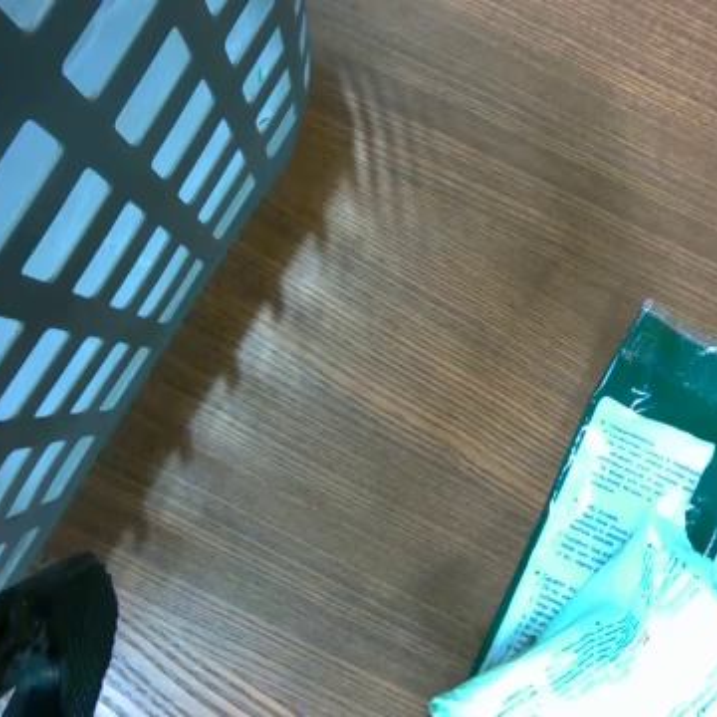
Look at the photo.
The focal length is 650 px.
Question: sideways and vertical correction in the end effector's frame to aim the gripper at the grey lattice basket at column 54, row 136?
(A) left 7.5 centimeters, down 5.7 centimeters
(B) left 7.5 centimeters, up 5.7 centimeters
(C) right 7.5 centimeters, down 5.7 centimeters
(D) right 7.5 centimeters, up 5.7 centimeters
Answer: B

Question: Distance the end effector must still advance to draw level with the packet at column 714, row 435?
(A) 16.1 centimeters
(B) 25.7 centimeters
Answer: A

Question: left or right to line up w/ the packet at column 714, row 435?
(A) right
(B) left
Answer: A

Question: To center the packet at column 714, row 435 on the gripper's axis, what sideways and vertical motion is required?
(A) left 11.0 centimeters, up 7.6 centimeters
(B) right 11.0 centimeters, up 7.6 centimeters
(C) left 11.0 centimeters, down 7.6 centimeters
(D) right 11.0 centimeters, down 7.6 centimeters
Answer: D

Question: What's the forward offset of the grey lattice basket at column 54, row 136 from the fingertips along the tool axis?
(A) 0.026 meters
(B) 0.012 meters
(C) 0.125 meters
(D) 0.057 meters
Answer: D

